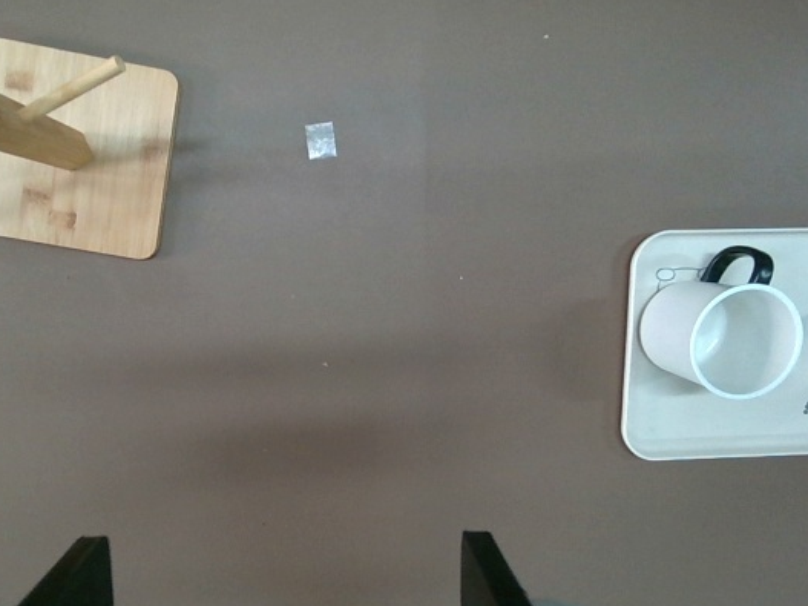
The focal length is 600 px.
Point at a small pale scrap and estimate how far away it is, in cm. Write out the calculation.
Position in the image: (319, 141)
Endpoints: (318, 122), (323, 159)
Size in the image = √((323 - 318)² + (159 - 122)²) = 37 px
Physical size ≈ 3.1 cm
Depth = focal length · physical size / size in the image = 600 · 3.1 / 37 = 50.3 cm
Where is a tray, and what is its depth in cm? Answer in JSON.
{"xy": [690, 439], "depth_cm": 57.3}
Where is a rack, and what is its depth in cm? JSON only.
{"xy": [69, 149], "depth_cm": 45.4}
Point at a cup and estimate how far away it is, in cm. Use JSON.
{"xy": [724, 336], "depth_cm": 56.0}
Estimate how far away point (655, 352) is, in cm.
53.3
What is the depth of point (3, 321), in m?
0.524
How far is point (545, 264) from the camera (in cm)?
54.2
